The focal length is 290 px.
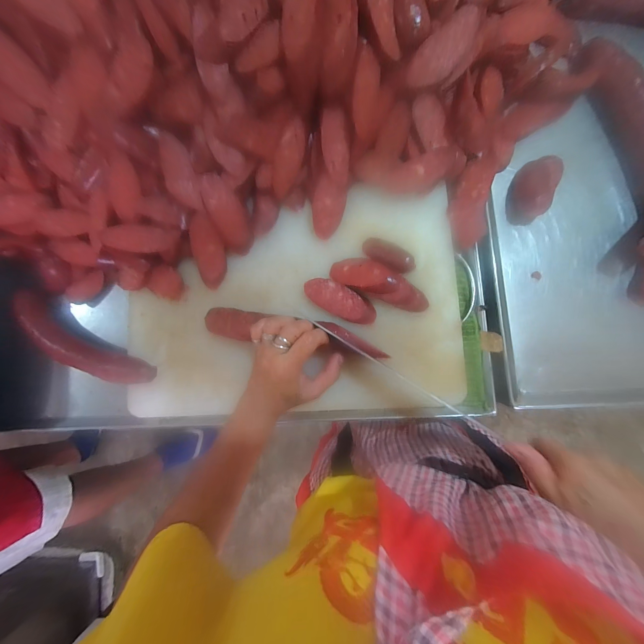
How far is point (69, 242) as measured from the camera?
0.403 m

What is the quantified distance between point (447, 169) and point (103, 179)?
1.396 ft

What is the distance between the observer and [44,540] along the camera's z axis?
776 mm

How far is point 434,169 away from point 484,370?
25.1 centimetres

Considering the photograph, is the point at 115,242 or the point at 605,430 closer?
the point at 115,242

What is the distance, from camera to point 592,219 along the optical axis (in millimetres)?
367

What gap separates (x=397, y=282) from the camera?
1.126 ft

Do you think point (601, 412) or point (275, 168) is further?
point (601, 412)

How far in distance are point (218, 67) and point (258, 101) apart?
0.050 metres

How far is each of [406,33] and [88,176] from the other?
0.406 m

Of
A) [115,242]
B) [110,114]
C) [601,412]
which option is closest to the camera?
[110,114]

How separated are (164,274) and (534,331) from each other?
518mm

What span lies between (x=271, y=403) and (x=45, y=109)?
435 mm

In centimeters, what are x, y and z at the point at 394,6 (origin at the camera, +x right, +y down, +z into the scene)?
(7.5, -32.7, 30.0)

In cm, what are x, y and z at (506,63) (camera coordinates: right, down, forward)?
(22.5, -31.4, 35.2)

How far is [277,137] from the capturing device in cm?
34.6

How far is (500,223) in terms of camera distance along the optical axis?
0.400 meters

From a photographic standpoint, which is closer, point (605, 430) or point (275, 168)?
point (275, 168)

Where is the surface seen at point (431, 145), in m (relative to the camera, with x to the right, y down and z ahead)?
(0.131, -0.212, 0.347)

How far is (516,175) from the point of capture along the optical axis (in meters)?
0.371

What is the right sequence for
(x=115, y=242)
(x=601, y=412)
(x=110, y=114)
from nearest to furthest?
(x=110, y=114), (x=115, y=242), (x=601, y=412)

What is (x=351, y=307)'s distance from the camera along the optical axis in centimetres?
36.0

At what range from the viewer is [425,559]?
17.4 centimetres
